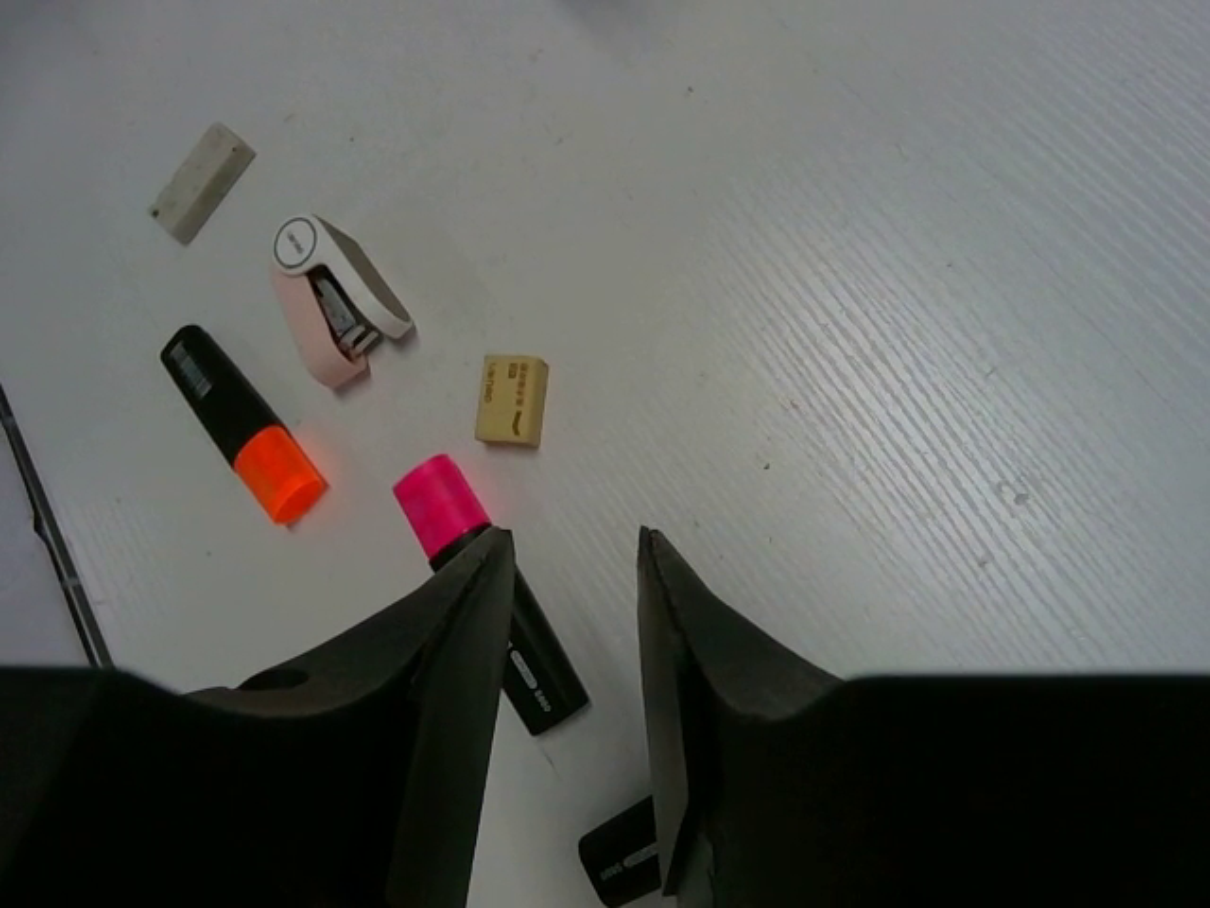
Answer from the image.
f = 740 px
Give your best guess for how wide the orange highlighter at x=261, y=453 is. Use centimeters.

Maybe 2.5 cm.

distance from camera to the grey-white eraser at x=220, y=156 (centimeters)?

Its depth is about 33.5 cm.

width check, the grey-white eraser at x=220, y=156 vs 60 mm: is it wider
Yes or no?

no

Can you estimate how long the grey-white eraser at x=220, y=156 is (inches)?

around 2.1 in

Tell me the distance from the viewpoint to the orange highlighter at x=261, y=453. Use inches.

11.7 in from the camera.

